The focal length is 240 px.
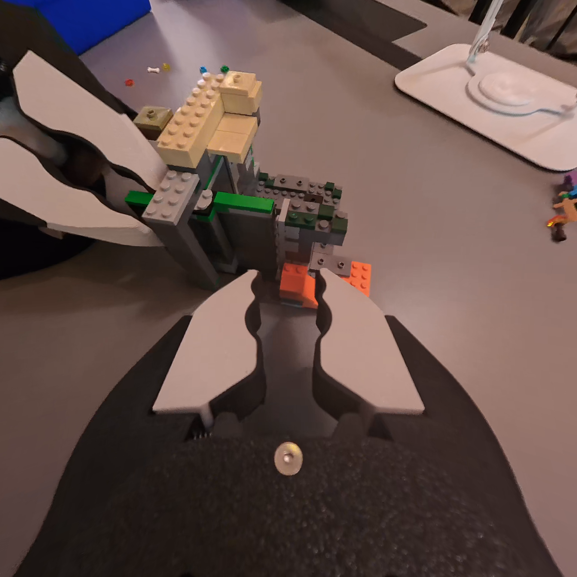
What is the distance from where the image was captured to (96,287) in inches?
7.51

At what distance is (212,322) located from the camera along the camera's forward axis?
0.090m

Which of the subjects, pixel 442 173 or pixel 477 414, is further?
pixel 442 173

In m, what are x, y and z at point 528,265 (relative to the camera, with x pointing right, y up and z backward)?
(0.199, 0.019, -0.201)

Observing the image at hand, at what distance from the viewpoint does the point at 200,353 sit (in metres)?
0.078

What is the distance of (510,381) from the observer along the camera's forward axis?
16.3cm

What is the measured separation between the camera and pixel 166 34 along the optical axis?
14.45 inches

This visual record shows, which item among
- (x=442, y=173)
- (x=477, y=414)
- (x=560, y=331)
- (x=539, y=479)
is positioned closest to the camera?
(x=477, y=414)

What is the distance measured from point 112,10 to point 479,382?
0.631 meters

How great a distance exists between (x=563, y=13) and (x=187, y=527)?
3.768m

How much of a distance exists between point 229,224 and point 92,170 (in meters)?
0.115

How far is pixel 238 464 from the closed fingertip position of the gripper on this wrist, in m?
0.106

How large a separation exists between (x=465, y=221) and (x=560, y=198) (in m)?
0.102

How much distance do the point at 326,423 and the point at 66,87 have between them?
227mm

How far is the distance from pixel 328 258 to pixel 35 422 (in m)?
0.220

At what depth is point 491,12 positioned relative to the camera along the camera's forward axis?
280 millimetres

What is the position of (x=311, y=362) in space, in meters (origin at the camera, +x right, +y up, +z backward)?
(0.016, -0.052, -0.168)

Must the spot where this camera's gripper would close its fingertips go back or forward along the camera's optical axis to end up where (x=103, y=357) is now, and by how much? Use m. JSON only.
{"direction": "forward", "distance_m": 0.024}

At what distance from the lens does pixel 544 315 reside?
18.3 centimetres

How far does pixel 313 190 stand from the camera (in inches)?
7.98

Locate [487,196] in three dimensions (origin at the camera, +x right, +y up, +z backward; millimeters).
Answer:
(191, 88, -232)

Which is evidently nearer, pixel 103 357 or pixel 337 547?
pixel 337 547

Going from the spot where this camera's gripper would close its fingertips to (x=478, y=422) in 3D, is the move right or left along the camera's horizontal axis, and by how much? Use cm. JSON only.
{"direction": "right", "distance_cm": 4.7}

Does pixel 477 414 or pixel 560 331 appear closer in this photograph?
pixel 477 414

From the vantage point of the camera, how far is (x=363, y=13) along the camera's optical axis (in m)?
0.398

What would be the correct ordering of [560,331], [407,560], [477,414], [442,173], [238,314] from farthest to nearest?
[442,173], [560,331], [238,314], [477,414], [407,560]

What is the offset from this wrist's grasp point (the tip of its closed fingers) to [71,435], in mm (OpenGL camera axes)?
(-133, -98, -4)
